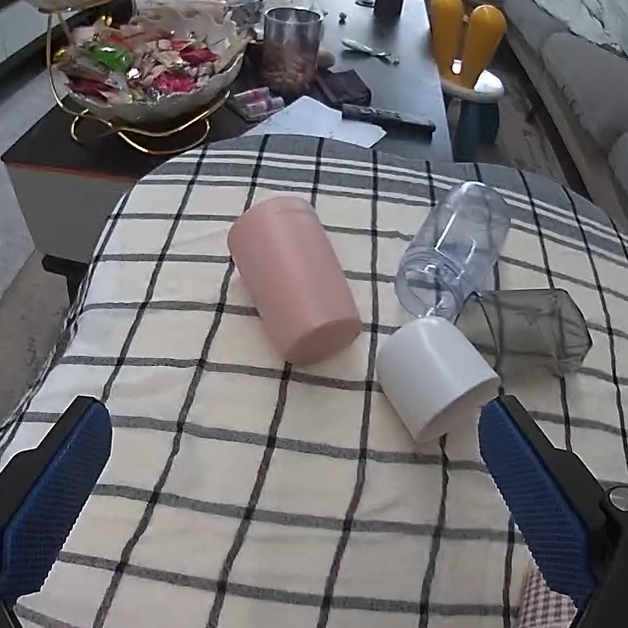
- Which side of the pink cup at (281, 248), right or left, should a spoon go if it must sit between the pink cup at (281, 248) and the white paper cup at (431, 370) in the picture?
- right
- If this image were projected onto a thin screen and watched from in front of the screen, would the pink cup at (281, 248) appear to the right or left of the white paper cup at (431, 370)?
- left
